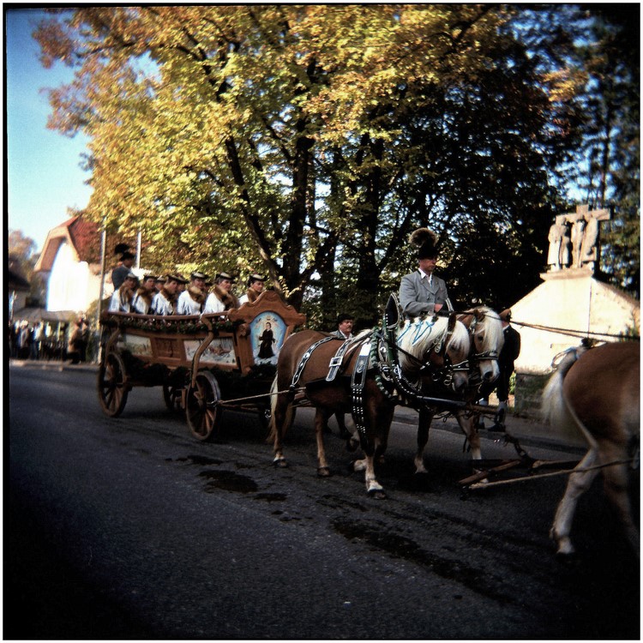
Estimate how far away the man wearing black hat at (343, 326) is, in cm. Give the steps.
Edge pixels: (349, 315), (339, 338)
Actual size ≈ 30.8 cm
Apparent size = sqrt((349 - 339)^2 + (338 - 315)^2) = 25 px
Focal length ≈ 580 px
Distance from the camera = focal length * actual size / apparent size = 580 * 30.8 / 25 = 714.6 cm
